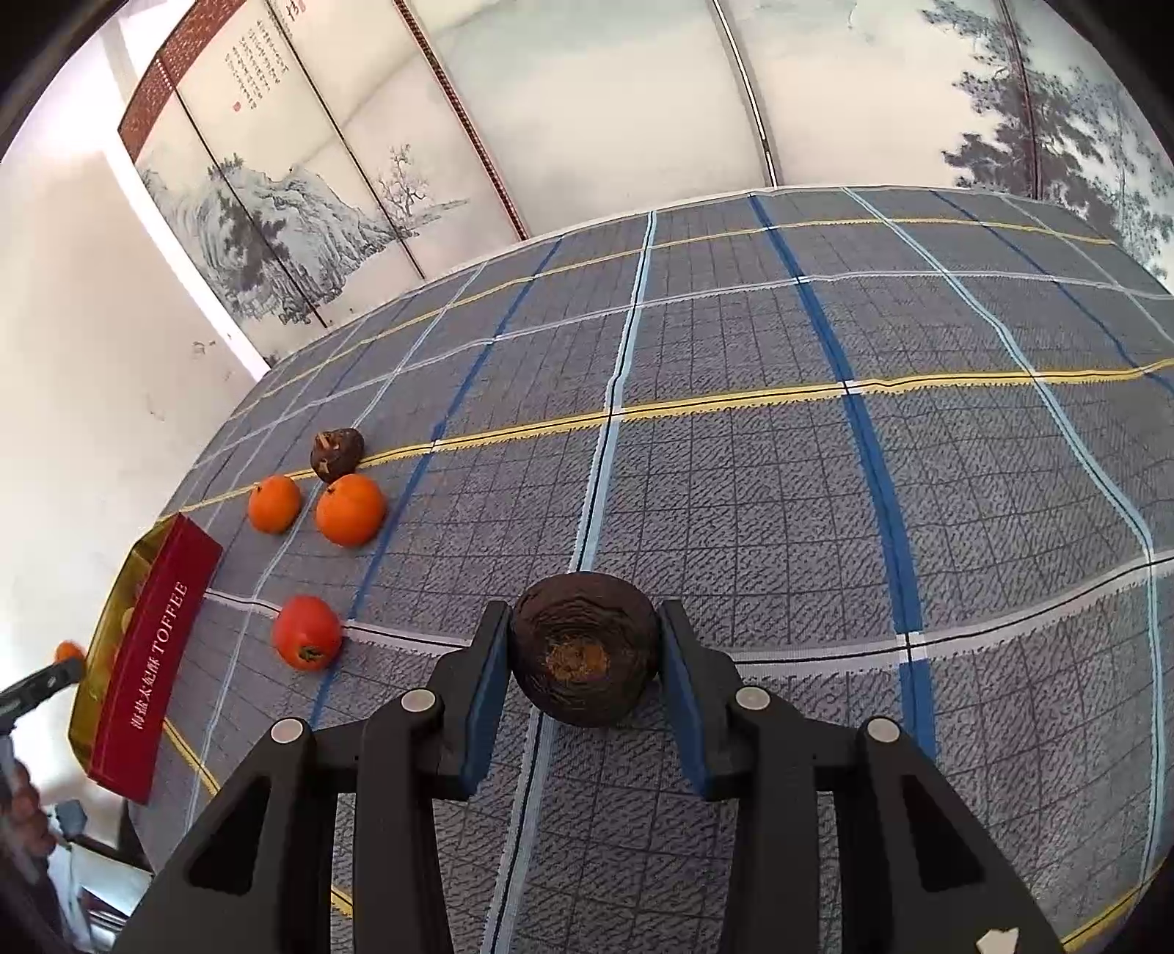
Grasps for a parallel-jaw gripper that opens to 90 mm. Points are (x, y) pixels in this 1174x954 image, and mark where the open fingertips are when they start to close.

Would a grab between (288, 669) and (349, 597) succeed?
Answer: Yes

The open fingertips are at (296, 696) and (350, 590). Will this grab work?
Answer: Yes

